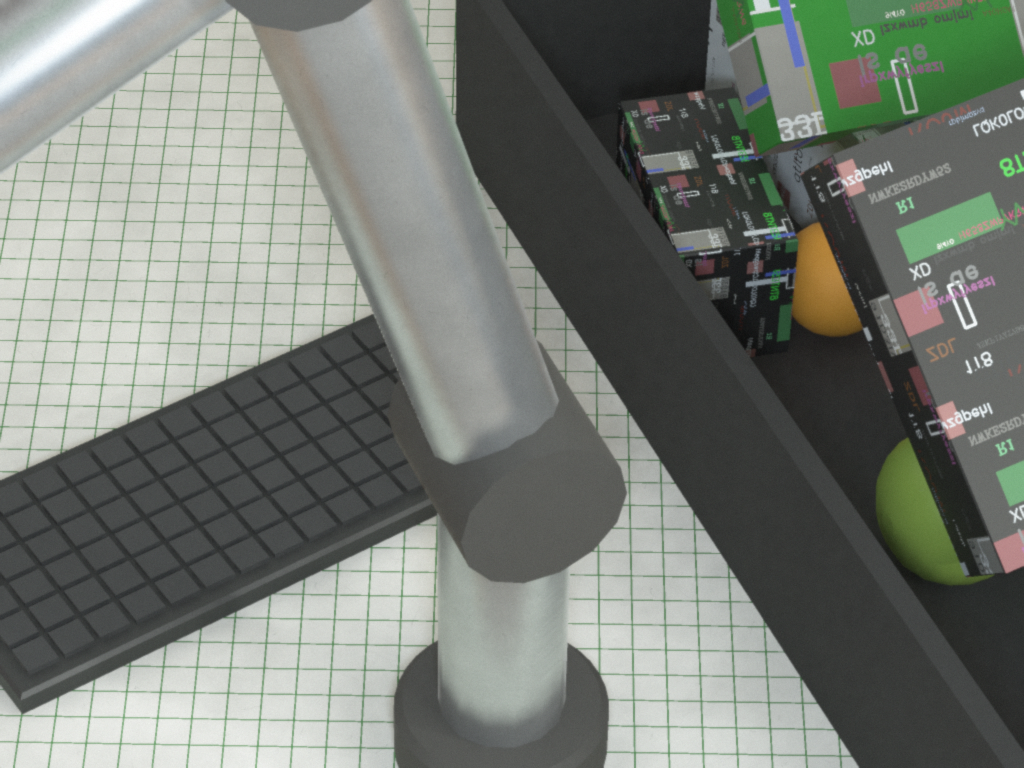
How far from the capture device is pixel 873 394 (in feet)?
5.630

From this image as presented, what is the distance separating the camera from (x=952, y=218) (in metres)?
1.519

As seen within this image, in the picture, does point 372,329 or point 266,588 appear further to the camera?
point 372,329

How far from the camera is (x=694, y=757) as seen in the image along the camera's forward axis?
1548 mm

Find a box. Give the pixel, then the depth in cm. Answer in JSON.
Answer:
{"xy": [715, 207], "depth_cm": 170.0}

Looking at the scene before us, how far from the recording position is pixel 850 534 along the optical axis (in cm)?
148.4

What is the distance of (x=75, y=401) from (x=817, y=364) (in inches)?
14.88

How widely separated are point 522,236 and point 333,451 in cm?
19.5

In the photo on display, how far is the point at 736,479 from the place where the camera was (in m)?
1.591

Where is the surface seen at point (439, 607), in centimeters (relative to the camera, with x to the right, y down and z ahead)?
(-3.2, 9.8, 147.7)

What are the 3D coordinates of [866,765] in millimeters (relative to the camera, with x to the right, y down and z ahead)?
(161, 173, 1535)

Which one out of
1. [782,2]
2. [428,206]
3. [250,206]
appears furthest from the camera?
[250,206]

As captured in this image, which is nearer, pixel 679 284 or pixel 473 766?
pixel 473 766

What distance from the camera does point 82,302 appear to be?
1.762 m

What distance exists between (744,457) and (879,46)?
26.4 centimetres

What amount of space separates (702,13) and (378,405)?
1.049 ft

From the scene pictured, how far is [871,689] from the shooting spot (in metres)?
1.504

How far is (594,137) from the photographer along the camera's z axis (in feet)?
5.501
